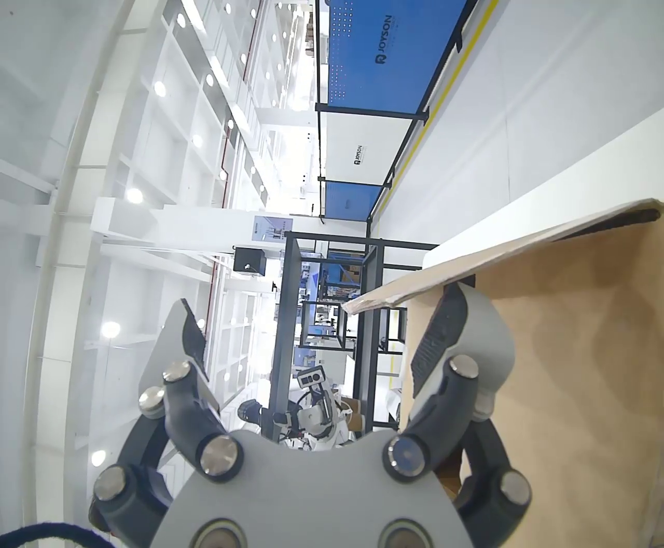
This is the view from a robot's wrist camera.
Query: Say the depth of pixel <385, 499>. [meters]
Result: 0.051 m
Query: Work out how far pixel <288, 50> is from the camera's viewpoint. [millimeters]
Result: 5055 mm
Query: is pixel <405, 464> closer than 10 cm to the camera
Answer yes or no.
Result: yes
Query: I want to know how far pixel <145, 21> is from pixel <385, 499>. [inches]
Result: 189.5 in
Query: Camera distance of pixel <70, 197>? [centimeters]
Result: 271.5 cm
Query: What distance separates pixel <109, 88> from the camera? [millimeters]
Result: 2736 mm
